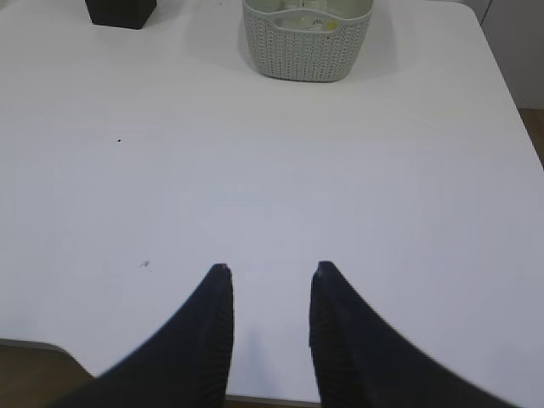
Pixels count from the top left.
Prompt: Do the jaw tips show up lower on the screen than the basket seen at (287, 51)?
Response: Yes.

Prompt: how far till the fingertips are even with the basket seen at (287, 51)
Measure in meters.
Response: Looks like 0.40 meters.

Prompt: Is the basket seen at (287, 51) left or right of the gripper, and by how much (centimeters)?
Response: About 3 centimeters right.

